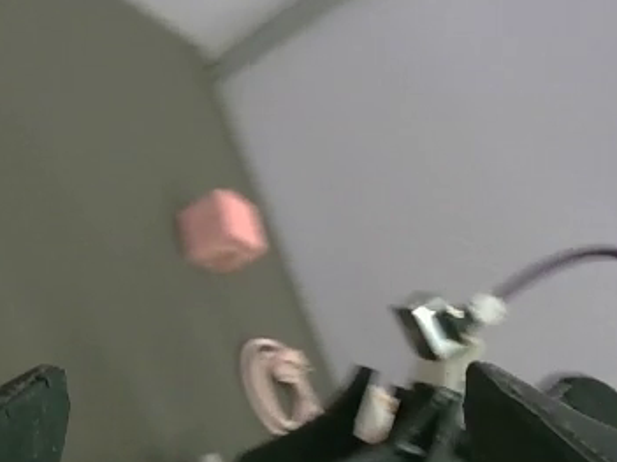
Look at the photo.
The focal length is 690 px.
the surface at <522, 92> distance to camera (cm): 90.6
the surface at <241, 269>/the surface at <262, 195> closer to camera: surface at <241, 269>
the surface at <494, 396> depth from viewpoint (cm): 13.0
